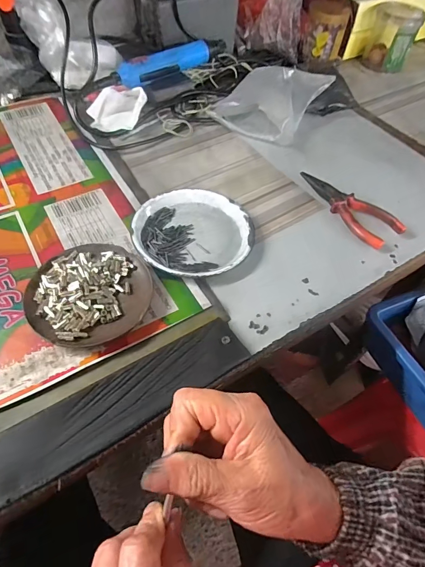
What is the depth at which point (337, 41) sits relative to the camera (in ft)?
2.218

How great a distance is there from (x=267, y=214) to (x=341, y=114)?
0.288 metres

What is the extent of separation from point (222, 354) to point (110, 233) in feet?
0.640

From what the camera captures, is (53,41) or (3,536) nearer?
(3,536)

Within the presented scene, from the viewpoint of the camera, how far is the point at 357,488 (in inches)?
8.98

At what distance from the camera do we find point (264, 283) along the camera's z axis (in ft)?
1.254

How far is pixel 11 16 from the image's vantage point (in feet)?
1.700

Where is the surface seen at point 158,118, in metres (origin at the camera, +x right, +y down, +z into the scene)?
(-0.084, -0.254, 0.553)

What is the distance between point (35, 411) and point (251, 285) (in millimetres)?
226

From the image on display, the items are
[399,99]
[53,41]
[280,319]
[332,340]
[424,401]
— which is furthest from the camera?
[332,340]

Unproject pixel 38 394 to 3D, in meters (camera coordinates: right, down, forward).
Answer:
(-0.144, 0.092, 0.298)

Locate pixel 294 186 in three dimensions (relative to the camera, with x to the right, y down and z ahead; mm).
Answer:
(110, -130, 482)

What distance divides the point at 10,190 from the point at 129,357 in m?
0.279

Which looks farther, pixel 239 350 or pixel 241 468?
pixel 239 350

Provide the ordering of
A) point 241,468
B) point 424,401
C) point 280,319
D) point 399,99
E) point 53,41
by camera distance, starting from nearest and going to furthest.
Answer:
point 241,468
point 280,319
point 424,401
point 53,41
point 399,99

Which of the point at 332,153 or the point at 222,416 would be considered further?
the point at 332,153

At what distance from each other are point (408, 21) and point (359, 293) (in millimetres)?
599

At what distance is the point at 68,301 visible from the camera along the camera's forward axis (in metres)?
0.326

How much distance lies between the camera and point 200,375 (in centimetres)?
30.8

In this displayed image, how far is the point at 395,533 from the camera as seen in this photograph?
0.708 ft

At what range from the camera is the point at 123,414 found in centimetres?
28.6

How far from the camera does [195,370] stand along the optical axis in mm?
312

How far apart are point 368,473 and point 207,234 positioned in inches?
10.91
